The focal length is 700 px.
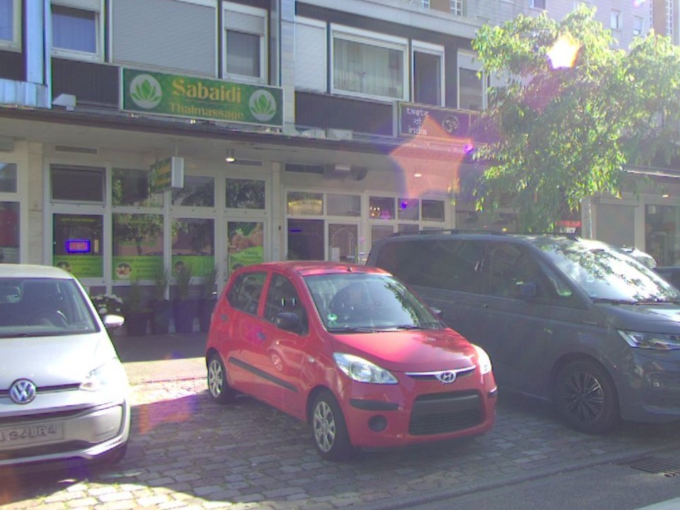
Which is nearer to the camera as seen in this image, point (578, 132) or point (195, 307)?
point (578, 132)

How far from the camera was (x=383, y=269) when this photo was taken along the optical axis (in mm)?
7097

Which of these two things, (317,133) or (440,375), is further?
(317,133)

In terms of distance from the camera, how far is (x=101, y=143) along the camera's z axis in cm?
1301

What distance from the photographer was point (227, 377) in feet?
23.8

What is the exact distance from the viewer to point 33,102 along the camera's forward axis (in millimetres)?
10435

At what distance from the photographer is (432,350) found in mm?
5780

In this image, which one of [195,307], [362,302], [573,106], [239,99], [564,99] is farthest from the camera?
[195,307]

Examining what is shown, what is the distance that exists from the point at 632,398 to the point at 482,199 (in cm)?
442

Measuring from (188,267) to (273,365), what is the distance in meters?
7.92

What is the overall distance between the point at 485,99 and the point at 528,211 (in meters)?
1.55

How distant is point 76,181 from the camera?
14130mm

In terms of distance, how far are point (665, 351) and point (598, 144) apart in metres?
4.97

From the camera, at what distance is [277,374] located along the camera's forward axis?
628 centimetres

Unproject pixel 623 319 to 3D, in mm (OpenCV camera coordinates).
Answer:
(2587, 562, 6436)

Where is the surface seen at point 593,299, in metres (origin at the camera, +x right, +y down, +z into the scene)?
(2.46, 0.41, 6.85)

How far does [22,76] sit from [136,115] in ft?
7.79

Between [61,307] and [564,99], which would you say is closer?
[61,307]

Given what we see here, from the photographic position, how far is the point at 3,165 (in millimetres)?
12851

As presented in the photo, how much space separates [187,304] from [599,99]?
808cm

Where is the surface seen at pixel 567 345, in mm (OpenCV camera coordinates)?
(2190, 838, 6801)

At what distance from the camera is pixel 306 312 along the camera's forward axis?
6131 mm

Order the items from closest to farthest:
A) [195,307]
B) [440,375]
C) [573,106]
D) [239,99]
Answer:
[440,375]
[573,106]
[239,99]
[195,307]
